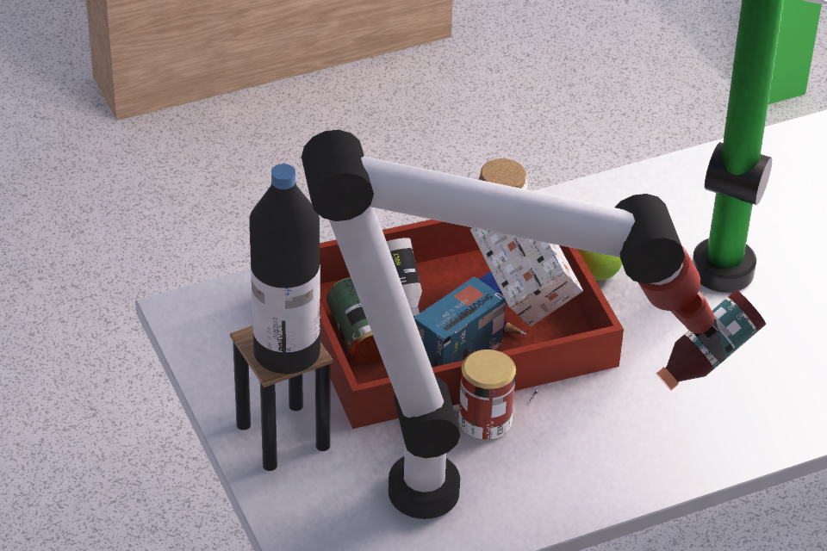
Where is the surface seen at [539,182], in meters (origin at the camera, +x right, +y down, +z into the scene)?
(0.266, -0.197, 4.777)

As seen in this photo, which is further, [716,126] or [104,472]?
[716,126]

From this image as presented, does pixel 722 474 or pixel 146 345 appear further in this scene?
pixel 146 345

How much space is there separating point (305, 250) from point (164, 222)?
73.28 inches

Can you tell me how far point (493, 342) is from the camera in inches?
127.54

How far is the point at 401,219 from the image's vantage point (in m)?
4.68

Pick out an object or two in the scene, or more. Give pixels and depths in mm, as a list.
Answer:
- box [528, 274]: 3190 mm
- can [352, 322]: 3205 mm

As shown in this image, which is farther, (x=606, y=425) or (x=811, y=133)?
(x=811, y=133)

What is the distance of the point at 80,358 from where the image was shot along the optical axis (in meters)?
4.37

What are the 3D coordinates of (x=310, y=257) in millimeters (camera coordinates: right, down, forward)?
(-129, -22, 2852)

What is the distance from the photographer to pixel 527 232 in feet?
8.71

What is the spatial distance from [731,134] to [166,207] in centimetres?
179.1

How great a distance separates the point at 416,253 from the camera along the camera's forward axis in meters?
3.37

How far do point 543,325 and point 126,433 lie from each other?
120.0cm

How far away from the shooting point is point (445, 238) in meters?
3.37

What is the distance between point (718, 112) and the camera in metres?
4.96

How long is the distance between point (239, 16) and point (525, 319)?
1.82m

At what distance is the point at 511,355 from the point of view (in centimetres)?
314.7
